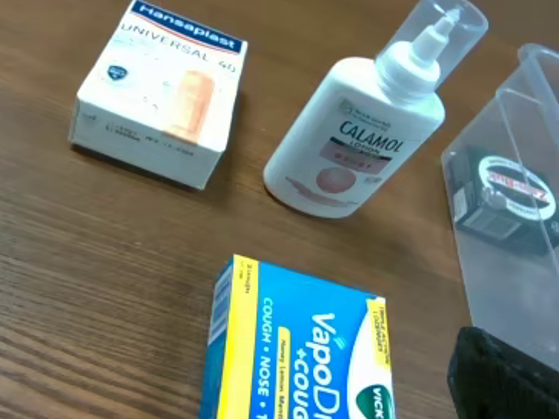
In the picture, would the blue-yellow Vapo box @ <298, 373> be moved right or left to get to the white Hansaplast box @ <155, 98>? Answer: left
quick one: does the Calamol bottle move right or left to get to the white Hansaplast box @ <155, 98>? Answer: left
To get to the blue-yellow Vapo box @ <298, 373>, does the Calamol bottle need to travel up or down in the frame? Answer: down
